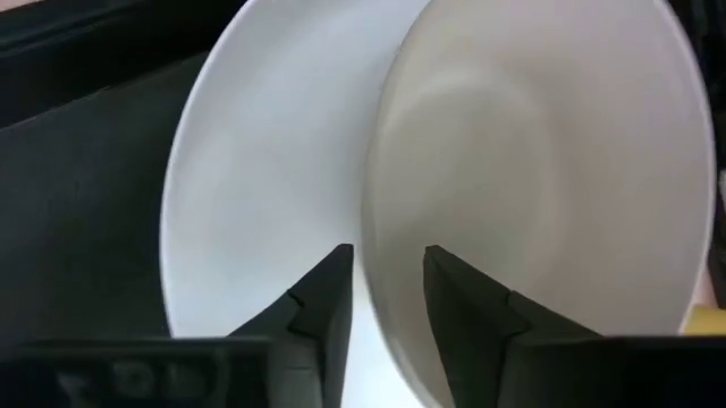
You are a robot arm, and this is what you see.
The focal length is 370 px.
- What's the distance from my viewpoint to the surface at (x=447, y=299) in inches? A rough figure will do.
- About 3 in
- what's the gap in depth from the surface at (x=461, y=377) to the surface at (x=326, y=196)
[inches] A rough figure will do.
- About 3 in
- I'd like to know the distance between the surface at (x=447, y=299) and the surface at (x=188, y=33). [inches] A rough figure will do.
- About 5 in
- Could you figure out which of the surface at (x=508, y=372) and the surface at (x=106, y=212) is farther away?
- The surface at (x=106, y=212)
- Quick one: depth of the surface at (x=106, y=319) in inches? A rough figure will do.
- About 5 in
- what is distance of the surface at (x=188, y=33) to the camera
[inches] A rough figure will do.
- About 5 in
